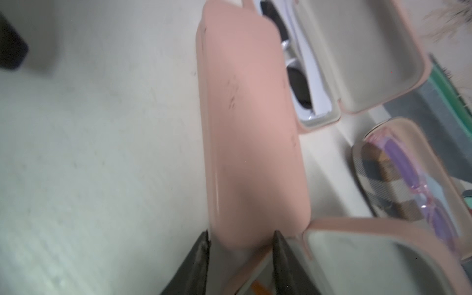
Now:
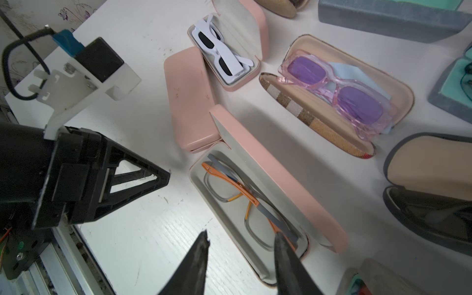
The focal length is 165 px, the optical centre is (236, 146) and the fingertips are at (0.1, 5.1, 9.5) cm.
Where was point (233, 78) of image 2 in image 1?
[312, 116]
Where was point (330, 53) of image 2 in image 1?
[421, 156]
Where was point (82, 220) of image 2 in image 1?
out of view
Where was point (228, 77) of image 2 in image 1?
[300, 107]
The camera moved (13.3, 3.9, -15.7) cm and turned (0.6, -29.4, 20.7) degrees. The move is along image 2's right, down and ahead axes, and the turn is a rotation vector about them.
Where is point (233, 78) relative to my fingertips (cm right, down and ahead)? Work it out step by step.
Match in image 1: (312, 116)
Lens distortion: small
With the camera's turn undone = (312, 116) rotated by (-0.6, 29.4, -20.7) degrees = (431, 46)
Parallax in x = 431 - 233 = 198 px
Pixels from centre = 431 - 236 = 195 px
Depth = (focal length × move right - pixels from centre × move ahead) / parallax = (165 × 13.3 - 195 × (-15.7)) / 198 = (2194.5 - (-3061.5)) / 198 = 5256 / 198 = 26.5 cm
Right of the camera ≈ -0.3 cm
Down from the camera ≈ -10.3 cm
From the fingertips = (right, down, depth) - fingertips = (-0.3, -10.3, 26.5) - (0.1, 5.1, 9.5) = (-0.4, -15.4, 17.0) cm
Would the fingertips close on that exact spot? no
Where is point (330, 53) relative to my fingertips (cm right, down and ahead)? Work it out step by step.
Match in image 1: (421, 156)
Lens distortion: small
With the camera's turn undone = (421, 156) rotated by (-0.6, 29.4, -20.7) degrees = (940, -56)
Parallax in x = 940 - 330 = 610 px
Pixels from centre = 940 - 236 = 704 px
Depth = (focal length × move right - pixels from centre × move ahead) / parallax = (165 × 13.3 - 704 × (-15.7)) / 610 = (2194.5 - (-11052.8)) / 610 = 13247.3 / 610 = 21.7 cm
Right of the camera ≈ 12.4 cm
Down from the camera ≈ -11.4 cm
From the fingertips = (right, down, depth) - fingertips = (12.4, -11.4, 21.7) - (0.1, 5.1, 9.5) = (12.3, -16.5, 12.2) cm
Would the fingertips close on that exact spot? no
